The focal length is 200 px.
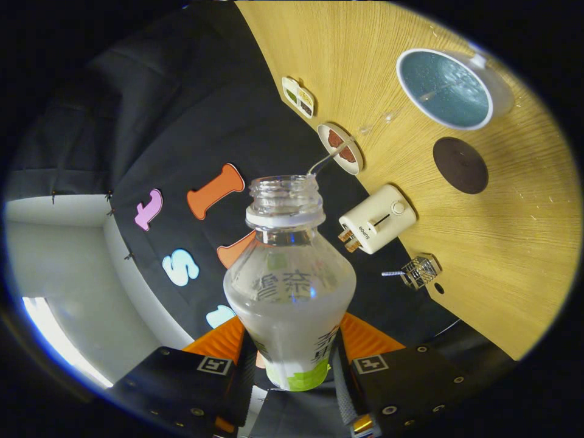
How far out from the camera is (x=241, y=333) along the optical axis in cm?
9.7

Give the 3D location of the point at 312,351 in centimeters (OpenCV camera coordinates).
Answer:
(1.1, 8.2, 8.4)

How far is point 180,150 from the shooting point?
2.742ft

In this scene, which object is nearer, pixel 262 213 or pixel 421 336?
pixel 262 213

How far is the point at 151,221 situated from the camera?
2.929ft

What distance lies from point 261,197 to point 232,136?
84.9cm

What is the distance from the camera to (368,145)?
15.95 inches

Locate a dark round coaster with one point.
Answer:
(460, 165)

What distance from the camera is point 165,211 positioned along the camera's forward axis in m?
0.866

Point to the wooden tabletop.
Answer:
(520, 243)

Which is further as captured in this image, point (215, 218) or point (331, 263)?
point (215, 218)

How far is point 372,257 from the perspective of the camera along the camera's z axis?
2.272ft

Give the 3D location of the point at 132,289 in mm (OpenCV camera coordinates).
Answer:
(-1240, 604, 1080)

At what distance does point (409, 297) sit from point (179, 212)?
111.5 cm

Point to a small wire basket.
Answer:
[418, 271]

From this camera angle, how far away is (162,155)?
0.861 meters

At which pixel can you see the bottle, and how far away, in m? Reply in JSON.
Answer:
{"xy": [289, 292], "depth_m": 0.073}

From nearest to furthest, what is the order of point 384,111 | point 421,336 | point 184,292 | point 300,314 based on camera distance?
point 300,314 < point 384,111 < point 421,336 < point 184,292

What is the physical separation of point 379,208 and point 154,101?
122.7 cm

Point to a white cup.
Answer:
[445,89]

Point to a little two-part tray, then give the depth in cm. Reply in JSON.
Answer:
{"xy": [298, 97], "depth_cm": 47.8}

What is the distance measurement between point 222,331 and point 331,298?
7.4cm

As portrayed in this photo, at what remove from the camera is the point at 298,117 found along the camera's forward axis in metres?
0.721
